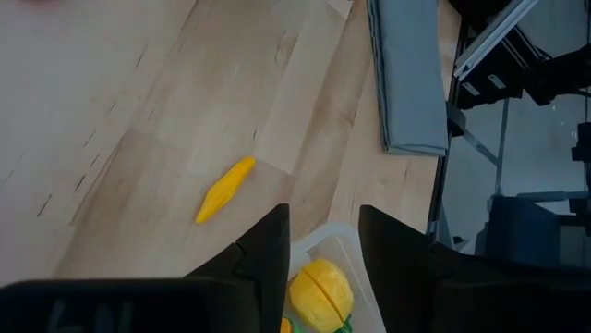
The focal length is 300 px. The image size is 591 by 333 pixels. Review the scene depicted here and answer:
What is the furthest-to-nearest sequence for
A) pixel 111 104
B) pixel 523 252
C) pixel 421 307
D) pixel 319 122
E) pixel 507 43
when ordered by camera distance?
1. pixel 523 252
2. pixel 507 43
3. pixel 319 122
4. pixel 111 104
5. pixel 421 307

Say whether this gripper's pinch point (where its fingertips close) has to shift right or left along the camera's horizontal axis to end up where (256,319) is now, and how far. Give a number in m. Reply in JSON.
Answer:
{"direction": "left", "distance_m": 0.018}

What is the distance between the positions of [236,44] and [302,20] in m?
0.082

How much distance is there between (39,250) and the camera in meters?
0.176

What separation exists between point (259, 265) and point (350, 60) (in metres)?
0.307

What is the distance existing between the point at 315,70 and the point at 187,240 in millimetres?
198

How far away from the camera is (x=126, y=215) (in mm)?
202

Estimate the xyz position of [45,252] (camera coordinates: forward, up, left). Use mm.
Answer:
(178, -50, 152)

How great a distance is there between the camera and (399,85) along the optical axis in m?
0.343

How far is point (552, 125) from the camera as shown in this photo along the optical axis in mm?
2868

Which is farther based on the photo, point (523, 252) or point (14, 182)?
point (523, 252)

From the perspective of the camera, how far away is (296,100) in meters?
0.285

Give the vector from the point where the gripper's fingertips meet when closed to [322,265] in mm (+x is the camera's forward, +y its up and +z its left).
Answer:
(129, -58, -10)

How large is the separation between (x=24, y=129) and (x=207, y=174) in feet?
0.369

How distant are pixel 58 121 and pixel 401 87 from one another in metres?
0.319

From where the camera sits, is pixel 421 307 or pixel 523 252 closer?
pixel 421 307

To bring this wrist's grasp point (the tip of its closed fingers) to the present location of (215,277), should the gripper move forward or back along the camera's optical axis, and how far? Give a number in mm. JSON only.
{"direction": "back", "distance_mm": 52}

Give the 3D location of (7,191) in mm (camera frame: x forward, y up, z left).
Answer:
(172, -13, 168)

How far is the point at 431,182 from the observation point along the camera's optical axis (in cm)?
38.4

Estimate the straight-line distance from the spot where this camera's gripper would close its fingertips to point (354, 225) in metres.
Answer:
0.206

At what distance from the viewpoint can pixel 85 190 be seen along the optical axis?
0.191 m

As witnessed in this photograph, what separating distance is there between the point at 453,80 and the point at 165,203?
0.424 m

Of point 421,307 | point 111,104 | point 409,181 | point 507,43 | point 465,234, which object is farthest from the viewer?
point 465,234

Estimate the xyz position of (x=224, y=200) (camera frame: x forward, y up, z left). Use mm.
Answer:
(228, -24, 56)

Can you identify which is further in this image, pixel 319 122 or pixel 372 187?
pixel 372 187

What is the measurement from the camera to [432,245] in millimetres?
73

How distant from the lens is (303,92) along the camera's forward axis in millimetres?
290
